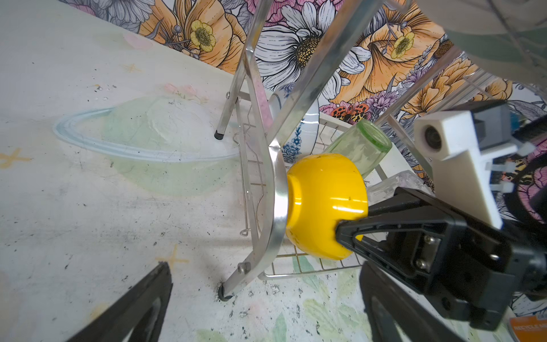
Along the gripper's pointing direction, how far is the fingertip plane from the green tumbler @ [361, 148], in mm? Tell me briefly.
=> About 201 millimetres.
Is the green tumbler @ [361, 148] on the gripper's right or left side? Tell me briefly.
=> The answer is right.
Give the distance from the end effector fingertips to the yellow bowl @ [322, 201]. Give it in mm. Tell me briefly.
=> Around 96 millimetres to the yellow bowl @ [322, 201].
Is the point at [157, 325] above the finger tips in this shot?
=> No.
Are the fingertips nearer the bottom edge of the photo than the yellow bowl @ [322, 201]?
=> Yes.
